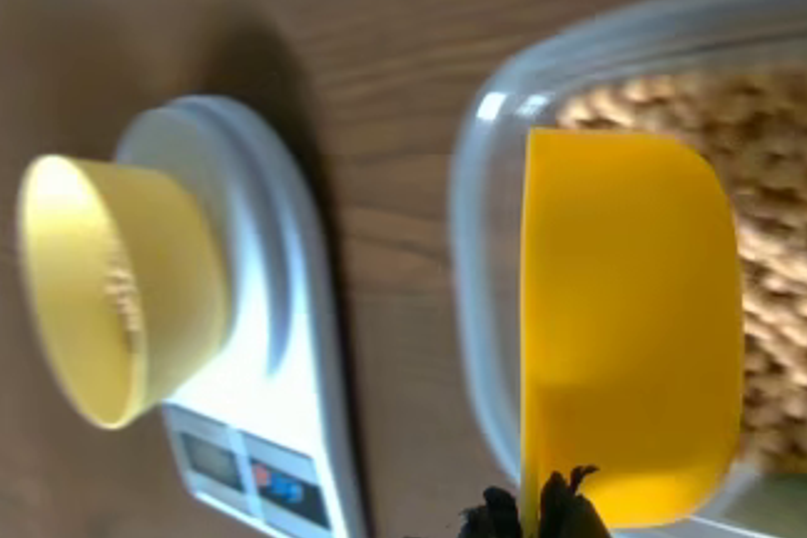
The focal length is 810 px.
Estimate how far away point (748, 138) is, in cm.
17.0
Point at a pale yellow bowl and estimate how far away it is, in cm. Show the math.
Position in the image: (163, 255)
Edges: (102, 163), (150, 405)
Apparent size = sqrt((150 - 102)**2 + (405 - 163)**2) = 247 px
Physical size ~ 10.0 cm
Distance = focal length * physical size / apparent size = 810 * 10.0 / 247 = 32.8 cm
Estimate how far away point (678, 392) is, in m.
0.12
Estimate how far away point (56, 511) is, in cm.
70.3
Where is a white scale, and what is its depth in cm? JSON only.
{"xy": [257, 412], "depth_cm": 38.4}
